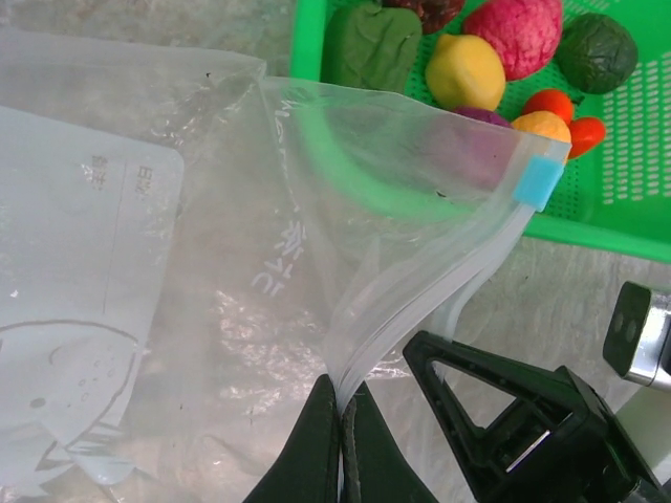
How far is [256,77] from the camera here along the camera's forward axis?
11.26 inches

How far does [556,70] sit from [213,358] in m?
0.414

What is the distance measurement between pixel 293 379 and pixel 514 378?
0.149 m

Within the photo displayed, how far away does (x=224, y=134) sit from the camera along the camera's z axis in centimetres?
27.6

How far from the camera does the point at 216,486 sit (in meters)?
0.258

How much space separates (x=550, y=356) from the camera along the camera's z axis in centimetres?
38.0

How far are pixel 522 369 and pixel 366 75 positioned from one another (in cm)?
19.0

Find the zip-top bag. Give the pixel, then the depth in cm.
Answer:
(188, 272), 26.1 cm

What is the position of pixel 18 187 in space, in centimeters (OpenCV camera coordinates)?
(-17.8, -3.7, 22.8)

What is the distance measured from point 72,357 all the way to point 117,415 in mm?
43

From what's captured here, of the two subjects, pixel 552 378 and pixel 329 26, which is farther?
pixel 329 26

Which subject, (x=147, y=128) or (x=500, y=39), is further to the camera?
(x=500, y=39)

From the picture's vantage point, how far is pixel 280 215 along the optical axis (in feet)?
0.941

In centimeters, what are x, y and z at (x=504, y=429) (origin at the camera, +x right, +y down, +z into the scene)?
(8.0, 8.3, 19.2)

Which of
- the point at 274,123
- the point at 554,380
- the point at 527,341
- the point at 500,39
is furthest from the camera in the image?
the point at 527,341

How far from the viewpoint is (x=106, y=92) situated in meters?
0.249

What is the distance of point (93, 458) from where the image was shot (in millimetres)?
233

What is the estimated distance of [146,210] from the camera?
0.832ft
